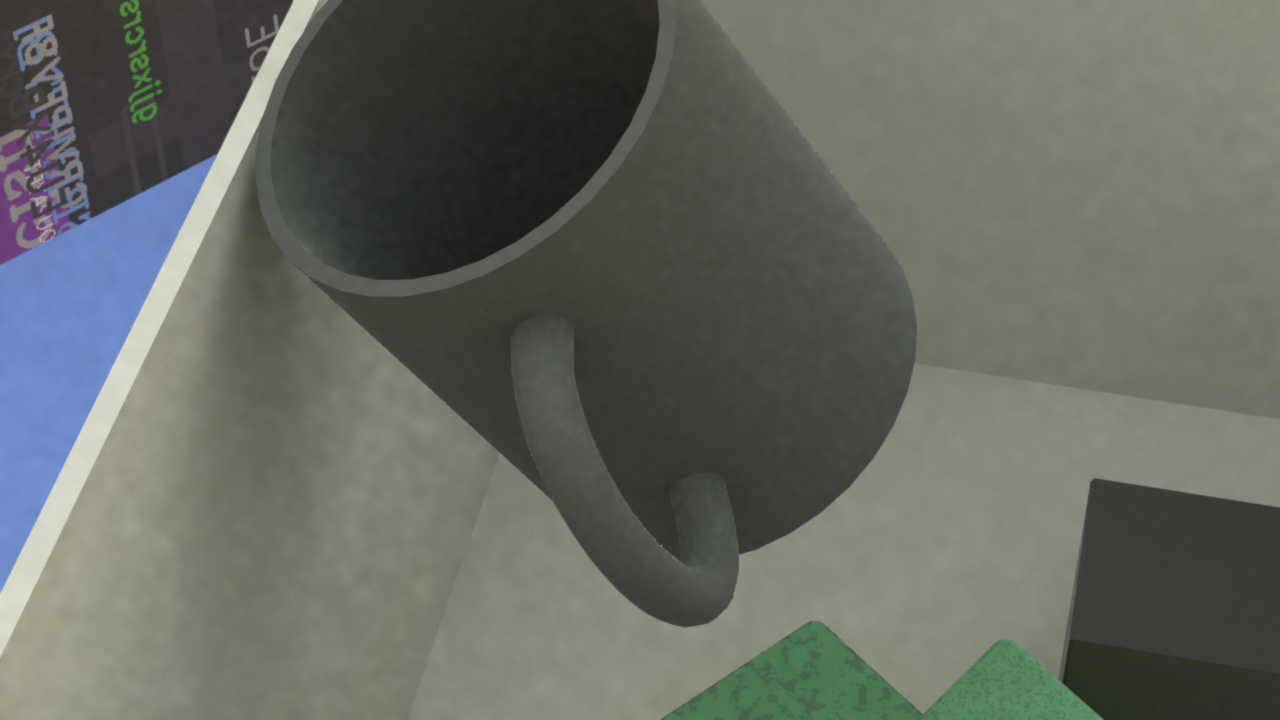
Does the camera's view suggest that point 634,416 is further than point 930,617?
No

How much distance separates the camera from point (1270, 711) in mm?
570

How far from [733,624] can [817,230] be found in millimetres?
214

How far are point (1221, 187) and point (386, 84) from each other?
0.255 m

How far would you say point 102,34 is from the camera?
2.901ft

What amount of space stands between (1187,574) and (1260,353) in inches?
4.51

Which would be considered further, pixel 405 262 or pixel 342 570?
pixel 342 570

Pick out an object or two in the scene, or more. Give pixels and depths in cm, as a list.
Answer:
- mug (626, 293): 43.2 cm

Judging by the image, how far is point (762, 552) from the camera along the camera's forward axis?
676 millimetres

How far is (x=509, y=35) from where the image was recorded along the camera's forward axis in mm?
487

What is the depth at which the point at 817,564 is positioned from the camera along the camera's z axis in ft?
2.210

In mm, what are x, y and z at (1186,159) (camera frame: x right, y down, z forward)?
(131, -48, 653)

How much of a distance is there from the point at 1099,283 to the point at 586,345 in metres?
0.279

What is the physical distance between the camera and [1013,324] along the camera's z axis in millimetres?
704

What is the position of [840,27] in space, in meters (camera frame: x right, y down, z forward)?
(0.048, -0.079, 0.647)

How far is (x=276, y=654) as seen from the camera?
1.709 ft

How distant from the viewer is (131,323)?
738 millimetres

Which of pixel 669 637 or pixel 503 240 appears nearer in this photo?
pixel 503 240
